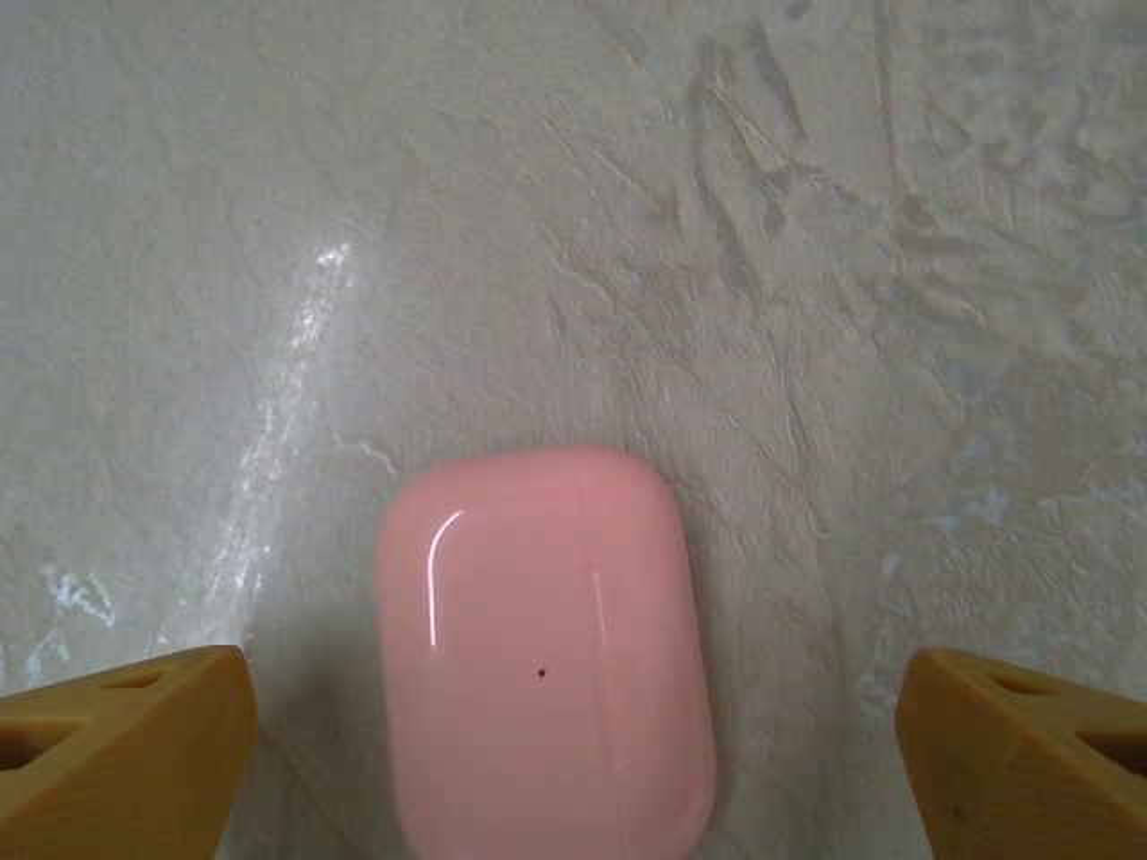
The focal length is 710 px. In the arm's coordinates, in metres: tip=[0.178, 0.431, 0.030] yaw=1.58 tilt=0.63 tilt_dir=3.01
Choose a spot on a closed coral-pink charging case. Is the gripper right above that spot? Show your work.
Closed coral-pink charging case: pixel (545, 656)
Going straight down, the gripper lands at: (574, 680)
Error right in the picture ≈ -0.003 m
Error up in the picture ≈ 0.004 m
Picture right, in the arm's axes = (cos(yaw), sin(yaw)) = (cos(1.58), sin(1.58)) = (-0.009, 1.000)
Picture up, in the arm's axes = (-sin(yaw), cos(yaw)) = (-1.000, -0.009)
Move = error right × picture right + error up × picture up = -0.003 × (-0.009, 1.000) + 0.004 × (-1.000, -0.009) = (-0.004, -0.003) m
Target = tip + move = (0.178, 0.431) + (-0.004, -0.003) = (0.174, 0.428) m
Distance to move = √((-0.004)² + (-0.003)²) = 0.005 m
Lined up (within 0.02 m)? 0.005 < 0.02, so yes
